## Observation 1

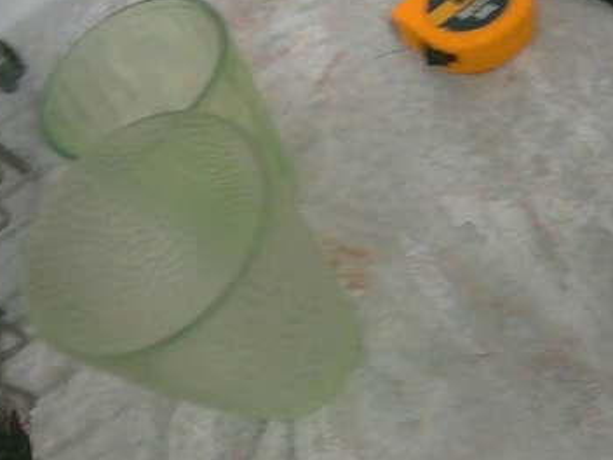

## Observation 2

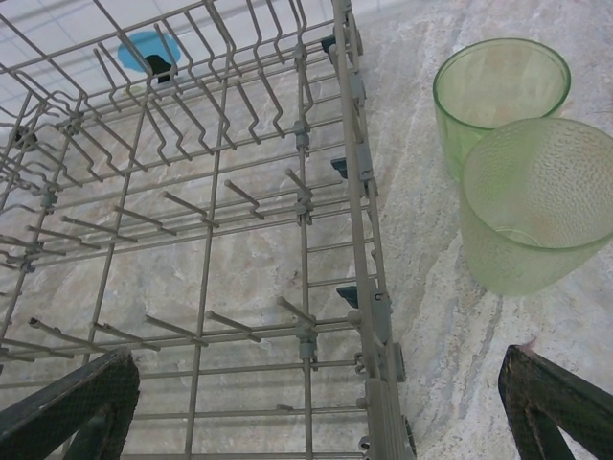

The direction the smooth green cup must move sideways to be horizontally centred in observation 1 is right.
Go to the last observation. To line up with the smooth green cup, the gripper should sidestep right.
